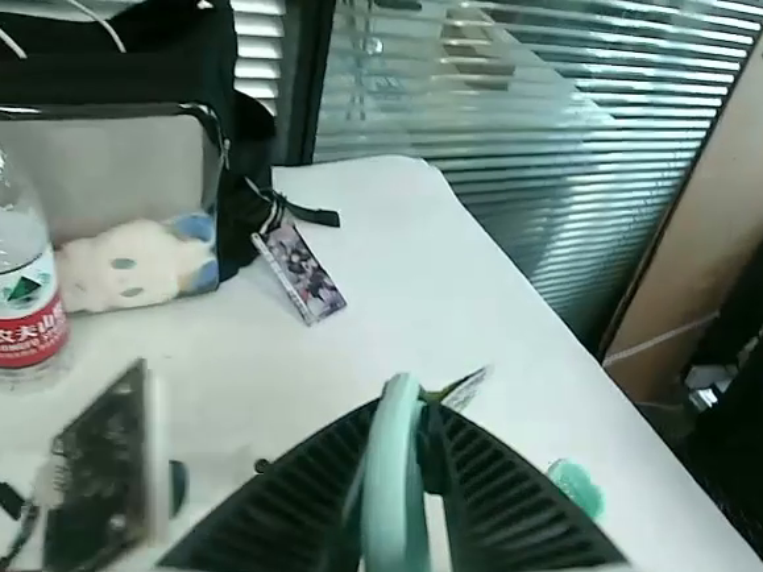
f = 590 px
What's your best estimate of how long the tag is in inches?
Looks like 3.9 inches.
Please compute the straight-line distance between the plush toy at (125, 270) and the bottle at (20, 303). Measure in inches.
It comes to 4.0 inches.
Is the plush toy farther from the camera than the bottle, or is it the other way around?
The plush toy is farther.
